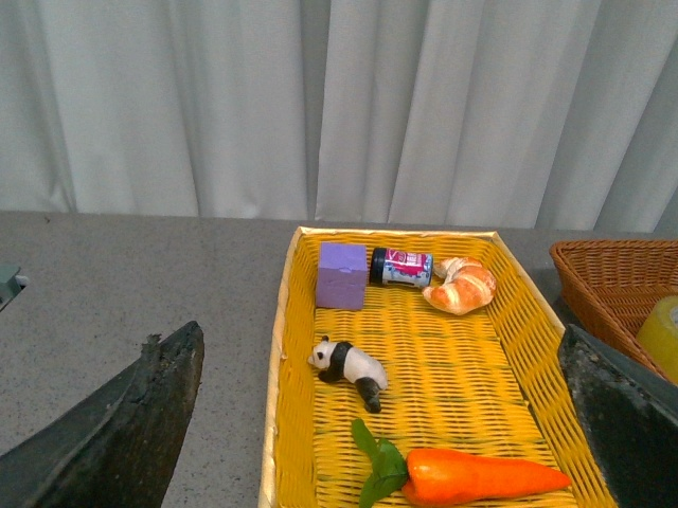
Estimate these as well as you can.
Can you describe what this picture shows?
Two dark gripper fingers frame a grey tabletop with woven baskets on it, one of them holding several small toys and other items, in front of a pale curtain.
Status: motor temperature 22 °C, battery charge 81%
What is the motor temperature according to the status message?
The motor temperature is 22 °C.
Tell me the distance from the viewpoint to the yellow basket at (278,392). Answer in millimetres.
roughly 337 millimeters
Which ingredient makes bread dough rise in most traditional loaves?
Yeast
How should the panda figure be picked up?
Grip it gently around the middle of its body and lift it straight up.
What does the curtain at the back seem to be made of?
Pale fabric
